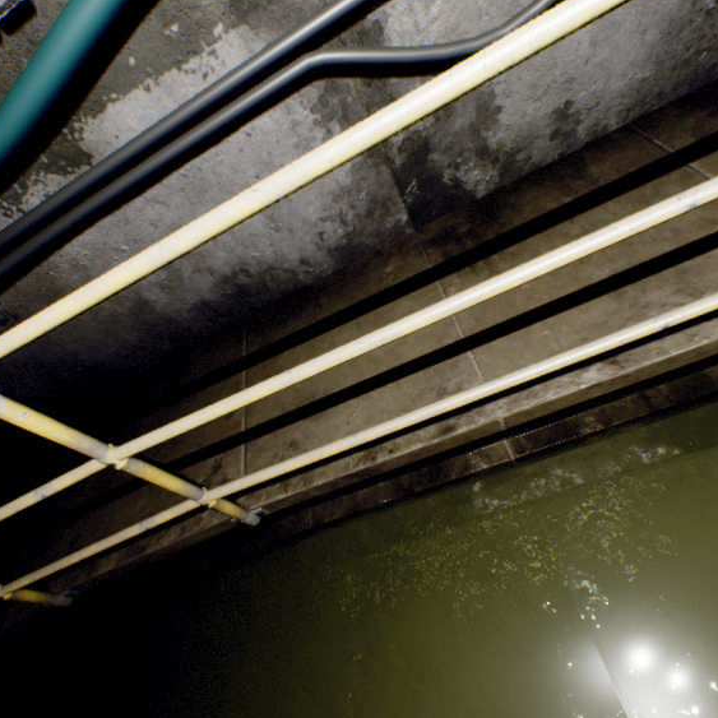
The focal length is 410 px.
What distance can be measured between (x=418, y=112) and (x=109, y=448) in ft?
4.40

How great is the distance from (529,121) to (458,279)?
90cm

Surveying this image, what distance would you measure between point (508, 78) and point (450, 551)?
250 cm

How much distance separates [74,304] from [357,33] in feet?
5.45

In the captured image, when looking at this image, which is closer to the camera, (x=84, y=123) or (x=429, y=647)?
(x=84, y=123)

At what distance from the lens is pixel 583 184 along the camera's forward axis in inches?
85.8

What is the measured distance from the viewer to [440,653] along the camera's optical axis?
6.83 feet

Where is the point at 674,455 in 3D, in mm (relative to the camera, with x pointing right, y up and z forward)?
(1592, -495, 2068)

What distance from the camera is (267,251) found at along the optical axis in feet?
8.16

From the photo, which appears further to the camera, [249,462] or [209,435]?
[209,435]

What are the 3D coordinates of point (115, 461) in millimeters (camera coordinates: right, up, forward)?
(-827, -348, 1358)

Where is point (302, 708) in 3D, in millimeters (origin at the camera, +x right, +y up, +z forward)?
(-315, -1956, 2192)

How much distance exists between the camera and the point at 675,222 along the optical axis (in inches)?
71.6

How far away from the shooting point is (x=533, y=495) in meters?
2.22

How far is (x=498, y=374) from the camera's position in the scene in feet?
5.76

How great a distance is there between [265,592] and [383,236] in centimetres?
242

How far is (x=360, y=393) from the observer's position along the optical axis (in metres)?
2.01

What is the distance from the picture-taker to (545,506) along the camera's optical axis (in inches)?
89.7

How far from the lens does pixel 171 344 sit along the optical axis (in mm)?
2853

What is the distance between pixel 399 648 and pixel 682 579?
4.69ft

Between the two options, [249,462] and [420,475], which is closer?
[249,462]

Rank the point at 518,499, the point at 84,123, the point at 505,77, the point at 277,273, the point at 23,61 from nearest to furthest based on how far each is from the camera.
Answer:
the point at 23,61 < the point at 84,123 < the point at 505,77 < the point at 518,499 < the point at 277,273

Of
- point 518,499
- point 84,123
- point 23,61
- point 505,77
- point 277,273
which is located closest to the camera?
point 23,61
